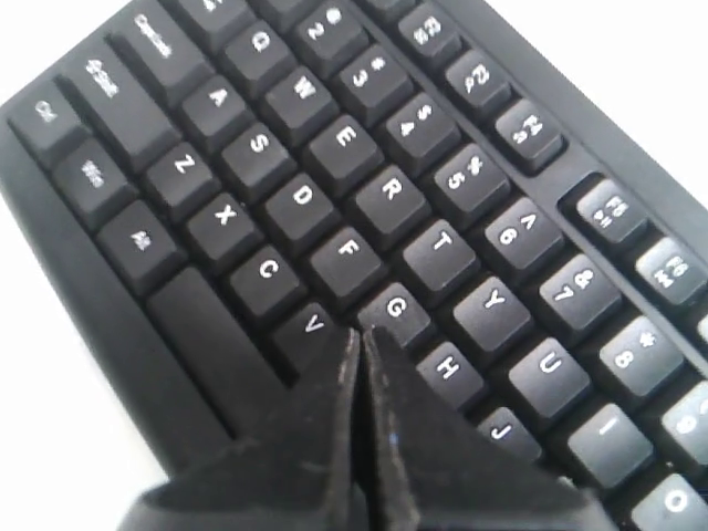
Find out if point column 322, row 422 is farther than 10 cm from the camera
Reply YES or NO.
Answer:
NO
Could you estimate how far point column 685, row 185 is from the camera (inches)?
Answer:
5.9 in
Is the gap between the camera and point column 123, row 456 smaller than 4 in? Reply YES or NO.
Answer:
NO
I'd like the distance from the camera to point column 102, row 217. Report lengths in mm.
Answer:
150 mm
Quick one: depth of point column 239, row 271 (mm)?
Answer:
140 mm
